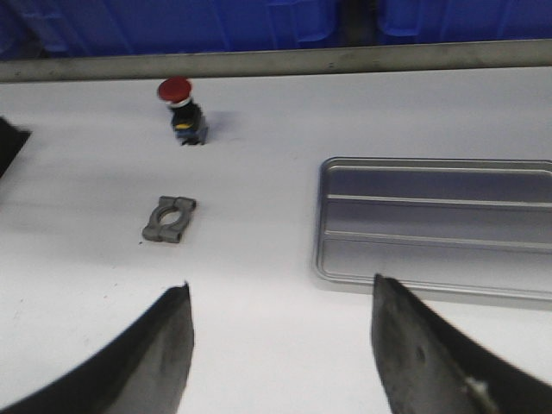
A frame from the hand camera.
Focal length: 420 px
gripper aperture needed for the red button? 3.5 cm.
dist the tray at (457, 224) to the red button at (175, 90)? 31.6 cm.
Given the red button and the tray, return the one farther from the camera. The red button.
